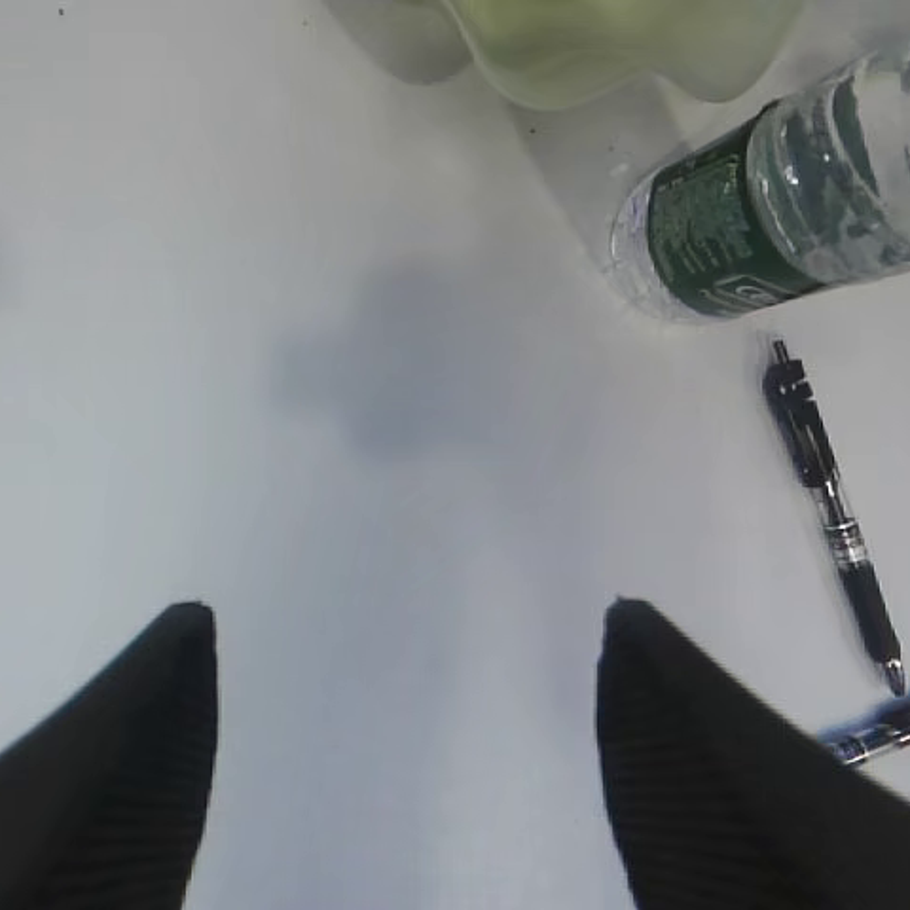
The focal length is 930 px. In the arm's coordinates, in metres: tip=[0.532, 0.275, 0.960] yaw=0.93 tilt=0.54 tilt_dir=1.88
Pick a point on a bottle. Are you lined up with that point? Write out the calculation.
Bottle: at (861, 179)
Going straight down, the gripper lands at: (212, 558)
Offset right in the picture ≈ 0.152 m
Offset up in the picture ≈ 0.104 m
Picture right, in the arm's axes = (cos(yaw), sin(yaw)) = (cos(0.93), sin(0.93)) = (0.598, 0.802)
Picture up, in the arm's axes = (-sin(yaw), cos(yaw)) = (-0.802, 0.598)
Move = offset right × picture right + offset up × picture up = 0.152 × (0.598, 0.802) + 0.104 × (-0.802, 0.598) = (0.007, 0.184) m
Goal = tip + move = (0.532, 0.275) + (0.007, 0.184) = (0.539, 0.459) m
Distance to move = √(0.007² + 0.184²) = 0.184 m
Lined up (within 0.02 m)? 0.184 ≥ 0.02, so no
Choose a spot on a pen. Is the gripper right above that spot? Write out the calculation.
Pen: at (785, 387)
Going straight down, the gripper lands at: (212, 558)
Offset right in the picture ≈ 0.217 m
Offset up in the picture ≈ 0.062 m
Picture right, in the arm's axes = (cos(yaw), sin(yaw)) = (cos(0.93), sin(0.93)) = (0.598, 0.802)
Picture up, in the arm's axes = (-sin(yaw), cos(yaw)) = (-0.802, 0.598)
Move = offset right × picture right + offset up × picture up = 0.217 × (0.598, 0.802) + 0.062 × (-0.802, 0.598) = (0.080, 0.211) m
Goal = tip + move = (0.532, 0.275) + (0.080, 0.211) = (0.612, 0.486) m
Distance to move = √(0.080² + 0.211²) = 0.226 m
Lined up (within 0.02 m)? 0.226 ≥ 0.02, so no
